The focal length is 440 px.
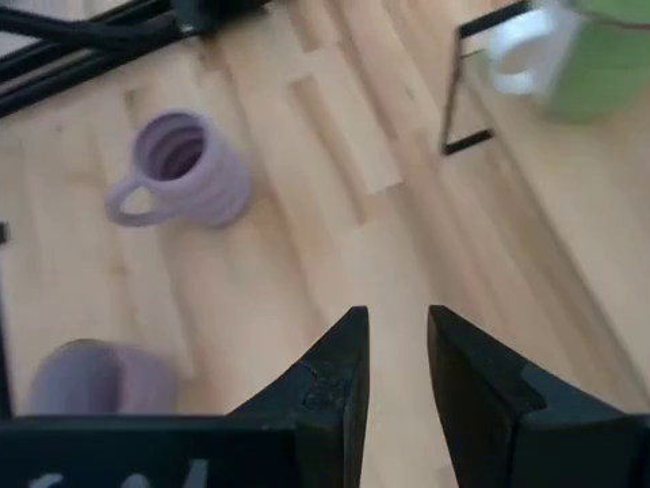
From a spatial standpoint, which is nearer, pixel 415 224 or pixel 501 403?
pixel 501 403

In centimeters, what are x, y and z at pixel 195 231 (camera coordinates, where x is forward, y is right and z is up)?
(49.9, -14.1, 1.4)

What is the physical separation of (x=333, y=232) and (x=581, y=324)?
25.6cm

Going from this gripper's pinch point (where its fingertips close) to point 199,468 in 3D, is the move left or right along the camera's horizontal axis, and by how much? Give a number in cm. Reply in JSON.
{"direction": "left", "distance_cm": 3.0}

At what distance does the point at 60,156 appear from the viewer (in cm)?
56.9

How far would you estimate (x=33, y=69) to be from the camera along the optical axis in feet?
1.997

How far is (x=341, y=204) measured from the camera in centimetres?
47.3

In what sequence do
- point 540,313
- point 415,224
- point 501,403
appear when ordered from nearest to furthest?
point 501,403 < point 540,313 < point 415,224

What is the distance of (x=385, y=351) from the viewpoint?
1.369 ft

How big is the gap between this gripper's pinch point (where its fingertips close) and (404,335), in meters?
0.323

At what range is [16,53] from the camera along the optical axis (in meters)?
0.604

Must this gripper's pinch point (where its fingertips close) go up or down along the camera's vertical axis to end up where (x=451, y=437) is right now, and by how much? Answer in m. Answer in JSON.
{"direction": "down", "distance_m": 0.020}

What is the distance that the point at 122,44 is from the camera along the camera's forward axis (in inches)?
22.45

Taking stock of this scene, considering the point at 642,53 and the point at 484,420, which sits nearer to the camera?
the point at 484,420

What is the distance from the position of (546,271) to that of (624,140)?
0.518 feet

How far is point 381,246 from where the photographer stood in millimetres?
450

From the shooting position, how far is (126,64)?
594 mm

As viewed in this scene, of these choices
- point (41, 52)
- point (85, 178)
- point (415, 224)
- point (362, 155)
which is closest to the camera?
point (415, 224)

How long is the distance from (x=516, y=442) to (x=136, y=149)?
1.395 ft

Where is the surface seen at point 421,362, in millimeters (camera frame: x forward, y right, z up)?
(407, 92, -112)

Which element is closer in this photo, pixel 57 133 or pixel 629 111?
pixel 629 111

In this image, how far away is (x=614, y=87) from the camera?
0.243 meters

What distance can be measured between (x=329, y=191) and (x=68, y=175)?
32.7 cm

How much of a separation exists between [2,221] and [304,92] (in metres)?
0.392

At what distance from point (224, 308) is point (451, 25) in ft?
1.371

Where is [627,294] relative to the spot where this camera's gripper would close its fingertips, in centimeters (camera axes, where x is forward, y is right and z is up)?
(14.8, 16.8, -1.2)

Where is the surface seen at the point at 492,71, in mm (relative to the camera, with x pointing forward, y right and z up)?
(257, 101, 104)
